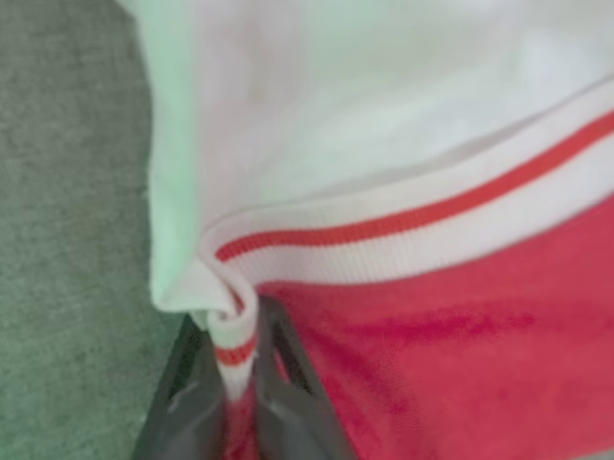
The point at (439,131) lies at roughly 4 in from the camera.
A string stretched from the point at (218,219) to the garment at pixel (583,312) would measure 3 in.
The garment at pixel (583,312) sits 4 in from the camera.
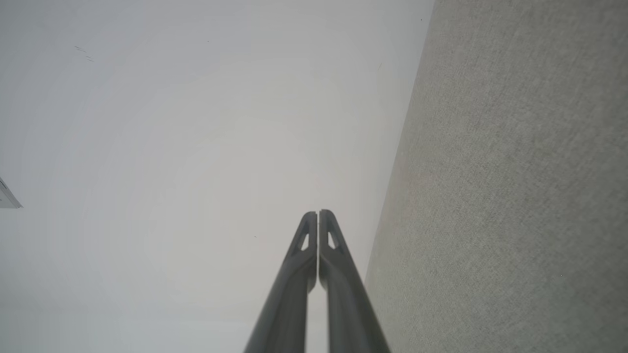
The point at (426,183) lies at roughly 11 in from the camera.
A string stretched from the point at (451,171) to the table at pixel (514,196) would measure 3 in.
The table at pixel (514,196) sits 6 in from the camera.
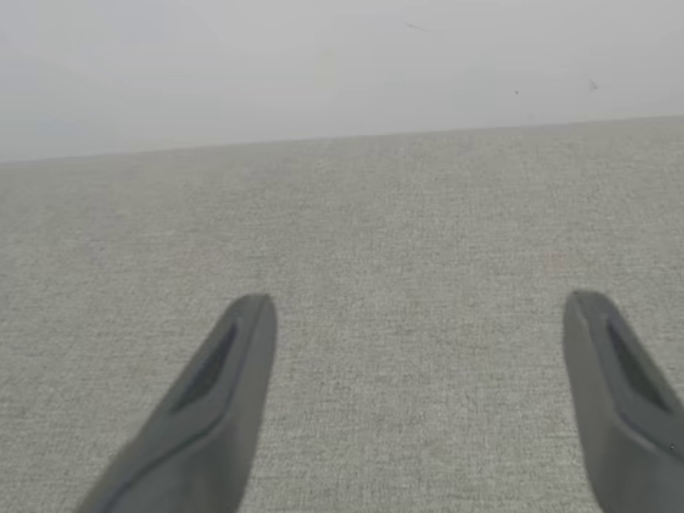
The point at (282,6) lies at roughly 24 in from the camera.
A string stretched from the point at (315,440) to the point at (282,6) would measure 18 in.
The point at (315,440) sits 10 in from the camera.
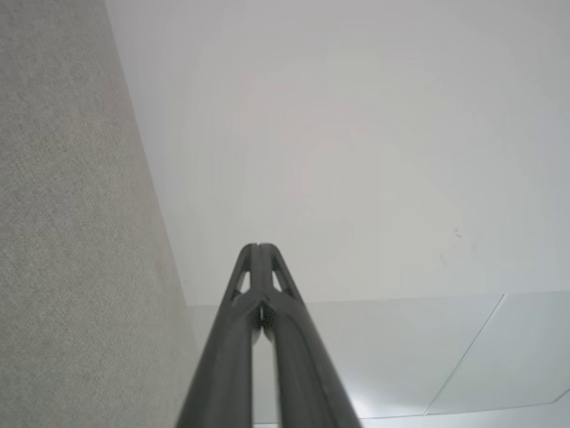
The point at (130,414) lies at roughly 12 in from the camera.
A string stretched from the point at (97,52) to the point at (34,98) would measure 4 in.
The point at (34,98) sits 7 in from the camera.
